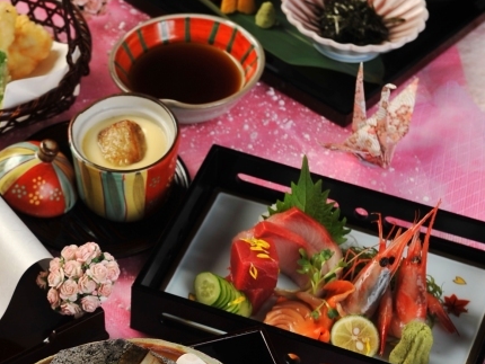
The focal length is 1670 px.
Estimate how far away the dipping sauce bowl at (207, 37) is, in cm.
117.5
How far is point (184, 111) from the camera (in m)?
1.157
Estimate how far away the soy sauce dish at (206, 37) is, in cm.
117.5
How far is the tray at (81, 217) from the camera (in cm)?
111.0
